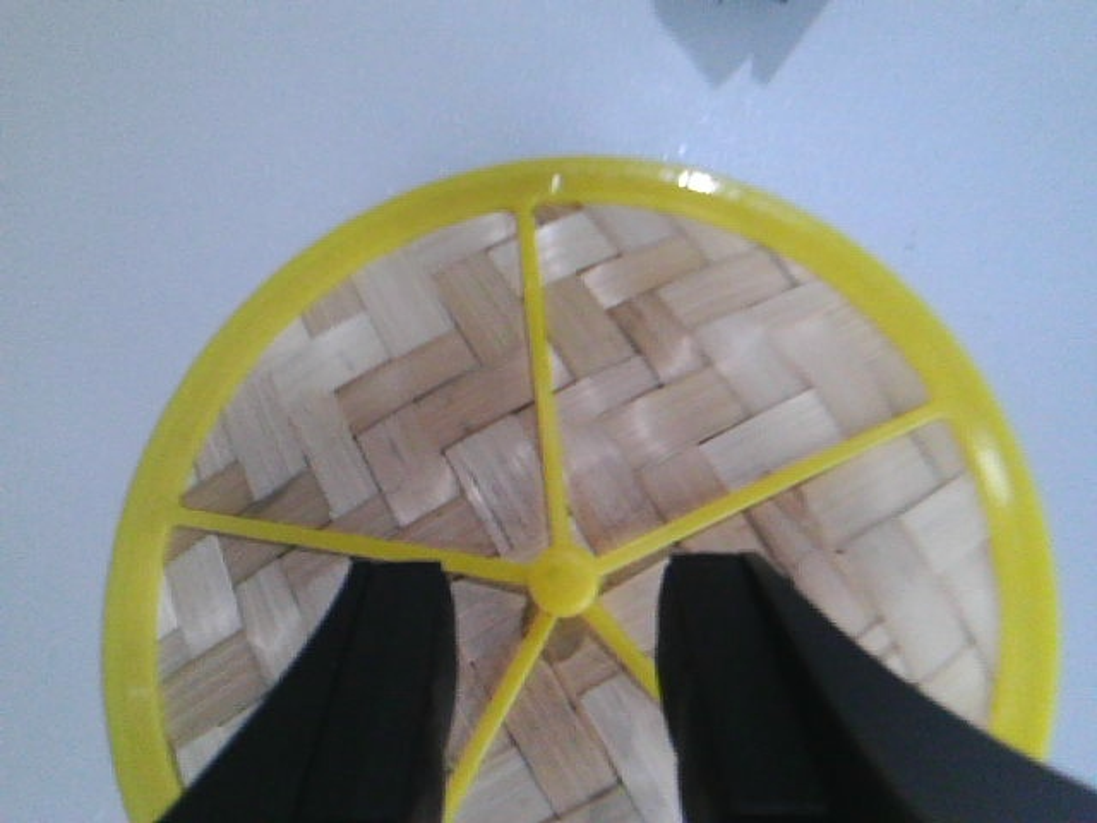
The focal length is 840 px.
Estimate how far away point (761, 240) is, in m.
0.20
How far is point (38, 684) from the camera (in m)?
0.32
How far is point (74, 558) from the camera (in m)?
0.33
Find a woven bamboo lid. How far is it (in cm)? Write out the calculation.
Position in the image: (710, 402)
Edge pixels: (180, 510), (986, 510)
Apparent size = 986 - 180 = 806 px
True size ≈ 18.3 cm
Depth = focal length × true size / apparent size = 840 × 18.3 / 806 = 19.1 cm
